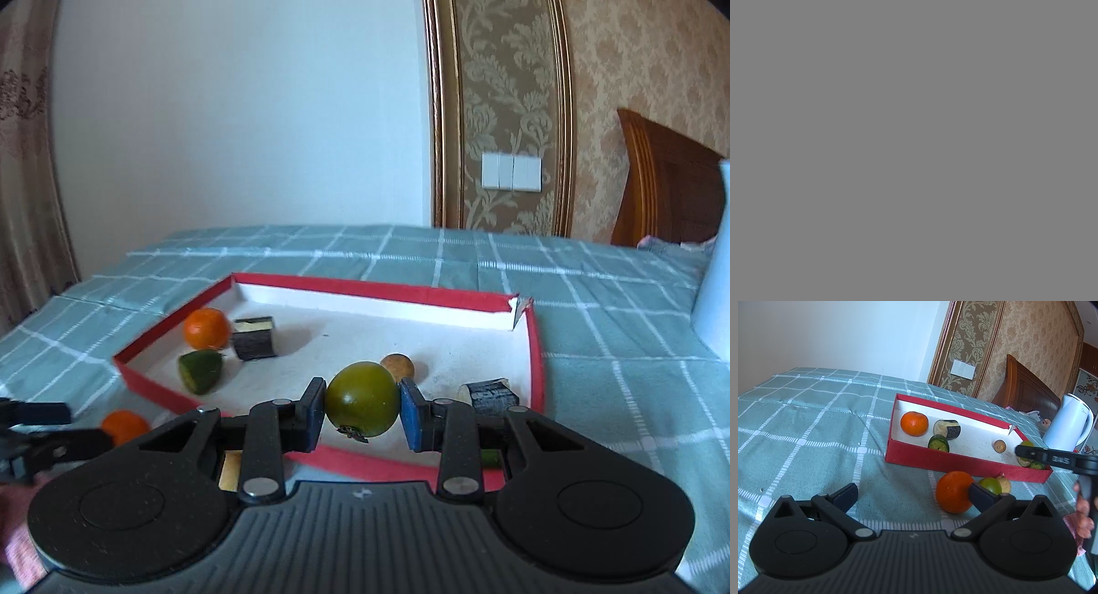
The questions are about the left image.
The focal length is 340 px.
Let me know the depth of the surface at (402,369). Answer in a sentence.
=> I'd estimate 23.3 cm.
Let me know the depth of the surface at (336,182). Answer in a sentence.
=> I'd estimate 86.1 cm.
Let me know the depth of the red tray at pixel (535,352). Answer in a sentence.
=> I'd estimate 22.0 cm.
Let me know the depth of the surface at (339,100). Answer in a sentence.
=> I'd estimate 76.3 cm.
Let me know the depth of the surface at (152,377). Answer in a sentence.
=> I'd estimate 25.6 cm.
Let me know the depth of the surface at (616,414). Answer in a sentence.
=> I'd estimate 19.1 cm.
